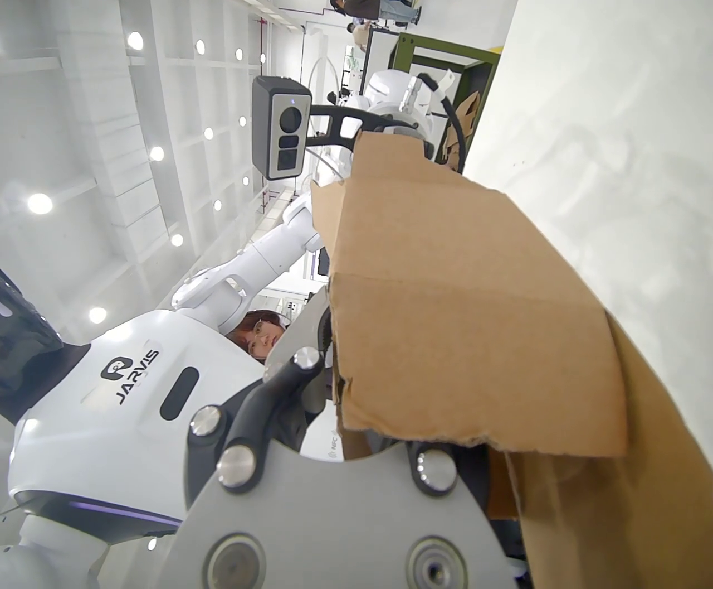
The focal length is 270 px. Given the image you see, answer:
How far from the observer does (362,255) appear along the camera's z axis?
0.266ft

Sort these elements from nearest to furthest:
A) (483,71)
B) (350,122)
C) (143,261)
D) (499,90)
(350,122) → (499,90) → (483,71) → (143,261)

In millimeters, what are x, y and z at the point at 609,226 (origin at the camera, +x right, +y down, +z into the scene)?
(262, -57, 248)

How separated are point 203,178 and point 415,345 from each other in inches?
241.20

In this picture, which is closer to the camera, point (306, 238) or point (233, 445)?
point (233, 445)

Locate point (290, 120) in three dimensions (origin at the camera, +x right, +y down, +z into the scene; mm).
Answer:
(-41, -115, 185)

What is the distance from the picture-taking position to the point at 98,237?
3.563m

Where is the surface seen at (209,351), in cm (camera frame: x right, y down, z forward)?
(-20.5, 10.1, 38.5)

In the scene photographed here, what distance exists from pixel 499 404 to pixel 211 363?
0.398 meters

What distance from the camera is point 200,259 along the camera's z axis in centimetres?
533.2

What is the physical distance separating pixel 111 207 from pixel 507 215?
5.026 m

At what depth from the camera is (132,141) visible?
3.650 m

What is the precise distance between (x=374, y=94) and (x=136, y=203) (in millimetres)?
4940

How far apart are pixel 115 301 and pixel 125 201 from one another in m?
1.483

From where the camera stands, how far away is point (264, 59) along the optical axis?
602.3cm

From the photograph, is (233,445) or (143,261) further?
(143,261)

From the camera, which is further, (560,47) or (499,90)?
(499,90)

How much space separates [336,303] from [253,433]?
0.038 m

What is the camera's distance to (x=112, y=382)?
11.58 inches

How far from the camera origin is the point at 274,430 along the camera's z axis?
0.068 metres

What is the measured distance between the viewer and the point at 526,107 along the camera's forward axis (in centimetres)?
39.3

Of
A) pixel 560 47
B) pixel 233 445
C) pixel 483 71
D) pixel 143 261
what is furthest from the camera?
pixel 143 261

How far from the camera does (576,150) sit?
294 mm
